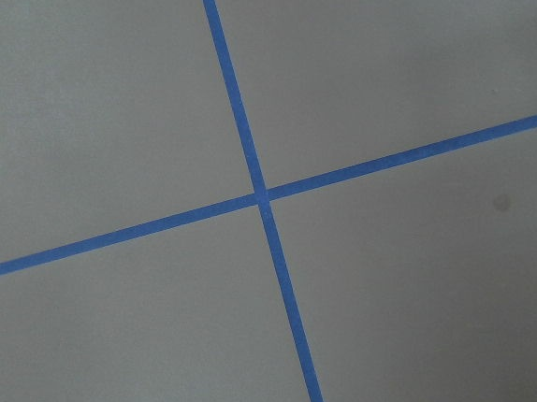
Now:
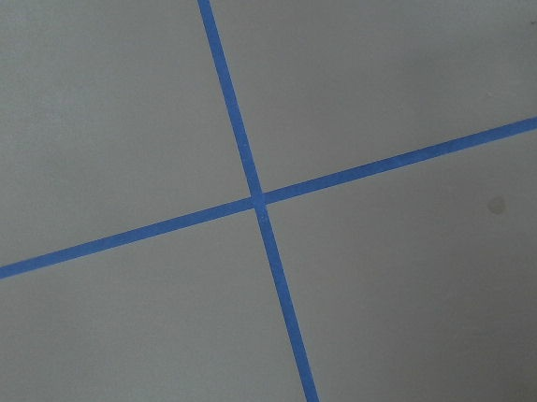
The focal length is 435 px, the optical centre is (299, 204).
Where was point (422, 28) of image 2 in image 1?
[428, 23]
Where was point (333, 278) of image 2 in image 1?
[337, 274]
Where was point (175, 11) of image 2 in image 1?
[179, 6]
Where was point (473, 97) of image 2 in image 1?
[479, 93]
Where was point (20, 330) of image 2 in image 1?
[23, 325]
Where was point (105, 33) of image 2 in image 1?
[108, 27]
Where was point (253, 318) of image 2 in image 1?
[256, 314]
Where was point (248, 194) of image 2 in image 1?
[251, 191]
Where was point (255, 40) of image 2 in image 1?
[260, 35]
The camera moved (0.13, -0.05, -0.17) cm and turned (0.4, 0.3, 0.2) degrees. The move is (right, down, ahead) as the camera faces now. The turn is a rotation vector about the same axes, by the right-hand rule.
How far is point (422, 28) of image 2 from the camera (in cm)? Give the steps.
In image 1: (428, 23)
Lens distortion: small
With the camera's turn undone = (428, 23) rotated by (-0.4, -0.3, -0.2) degrees = (425, 26)
Parallax in x = 425 - 422 = 3 px, too small to triangulate
Depth ≈ 35.9 cm
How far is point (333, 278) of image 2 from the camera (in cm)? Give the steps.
In image 1: (337, 274)
Lens distortion: small
With the camera's turn undone = (337, 274) rotated by (-0.4, -0.3, -0.2) degrees = (335, 277)
Parallax in x = 335 - 333 = 2 px, too small to triangulate
Depth ≈ 35.9 cm
